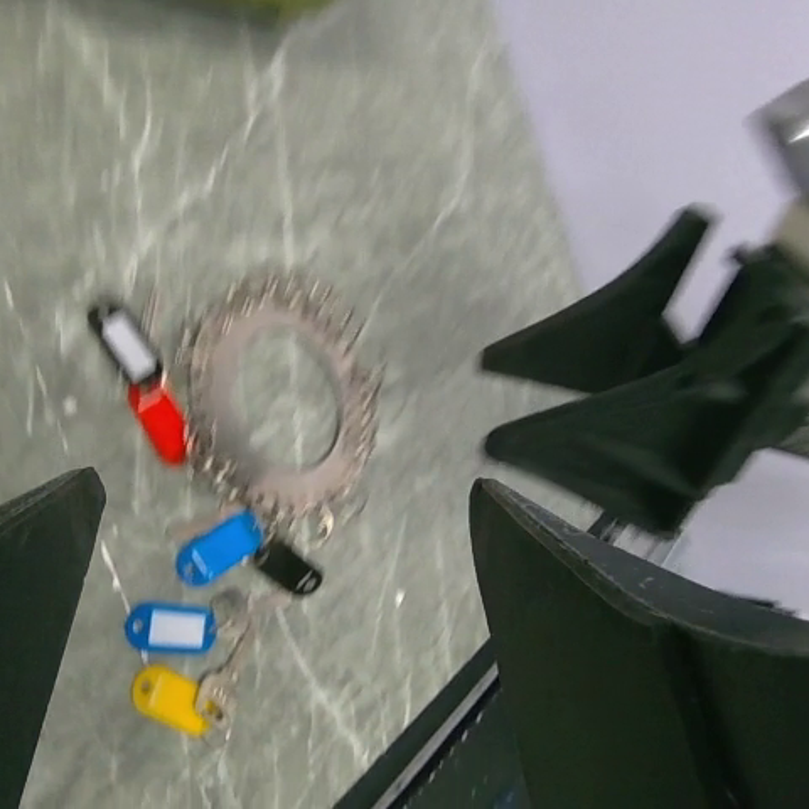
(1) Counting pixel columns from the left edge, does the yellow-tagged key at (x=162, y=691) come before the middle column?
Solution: Yes.
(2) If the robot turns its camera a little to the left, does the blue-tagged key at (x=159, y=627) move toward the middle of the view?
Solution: Yes.
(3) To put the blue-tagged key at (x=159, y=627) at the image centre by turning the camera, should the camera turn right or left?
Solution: Left.
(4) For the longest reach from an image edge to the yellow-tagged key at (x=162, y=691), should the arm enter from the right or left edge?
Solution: Right.
